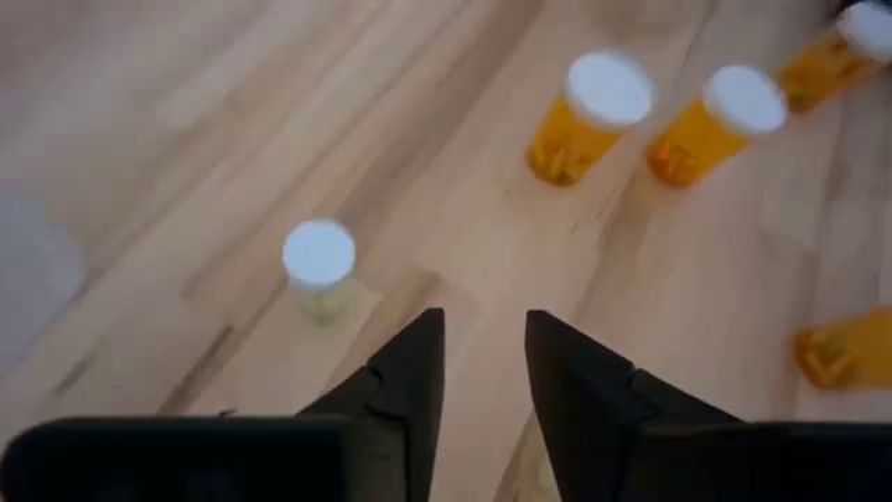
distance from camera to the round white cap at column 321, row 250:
0.170 metres
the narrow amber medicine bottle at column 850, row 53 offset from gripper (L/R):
0.265 metres right
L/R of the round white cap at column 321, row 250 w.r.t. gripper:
Left
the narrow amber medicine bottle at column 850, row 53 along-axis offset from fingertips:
0.240 metres
